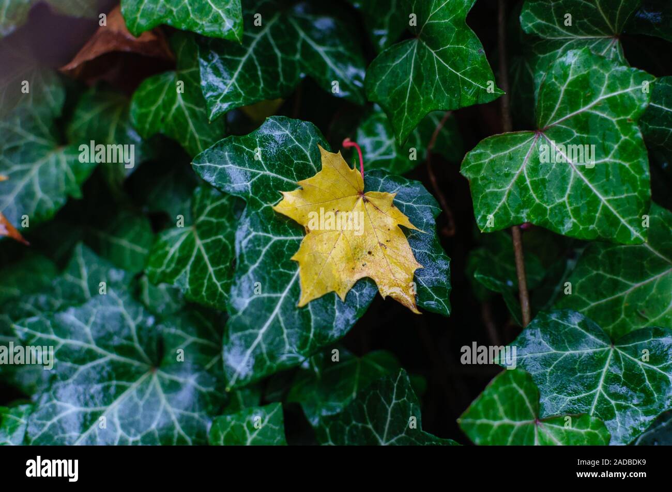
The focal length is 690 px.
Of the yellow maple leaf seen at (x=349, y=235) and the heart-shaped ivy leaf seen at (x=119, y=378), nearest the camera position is the yellow maple leaf.
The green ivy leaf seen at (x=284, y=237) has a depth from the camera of 26 centimetres.
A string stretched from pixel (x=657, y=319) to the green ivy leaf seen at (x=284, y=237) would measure 15 centimetres.
